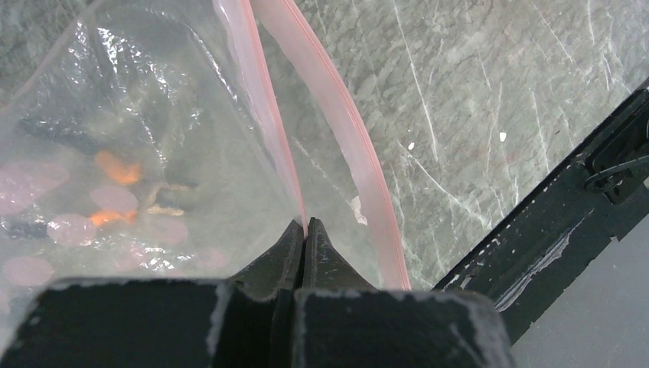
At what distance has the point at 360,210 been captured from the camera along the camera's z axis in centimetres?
32.5

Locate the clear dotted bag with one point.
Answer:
(115,115)

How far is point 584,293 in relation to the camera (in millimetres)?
393

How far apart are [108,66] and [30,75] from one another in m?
0.06

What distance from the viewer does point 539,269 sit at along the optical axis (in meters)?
0.37

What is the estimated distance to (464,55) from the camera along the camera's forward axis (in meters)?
0.33

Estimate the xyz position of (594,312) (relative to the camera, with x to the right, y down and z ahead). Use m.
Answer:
(0.331, 0.154, 0.399)

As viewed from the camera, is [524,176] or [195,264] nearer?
[195,264]

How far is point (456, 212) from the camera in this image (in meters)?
0.35

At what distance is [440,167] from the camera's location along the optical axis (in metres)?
0.34

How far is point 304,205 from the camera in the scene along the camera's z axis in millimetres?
314

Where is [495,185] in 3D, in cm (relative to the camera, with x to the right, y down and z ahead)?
(18.6, 0.0, 35.5)

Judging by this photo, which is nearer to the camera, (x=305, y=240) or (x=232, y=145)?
(x=305, y=240)

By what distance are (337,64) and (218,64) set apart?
10.6 centimetres

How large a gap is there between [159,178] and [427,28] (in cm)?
28.7

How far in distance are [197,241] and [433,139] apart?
248 millimetres

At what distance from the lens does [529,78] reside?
35.0 centimetres

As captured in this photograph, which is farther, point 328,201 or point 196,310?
point 328,201
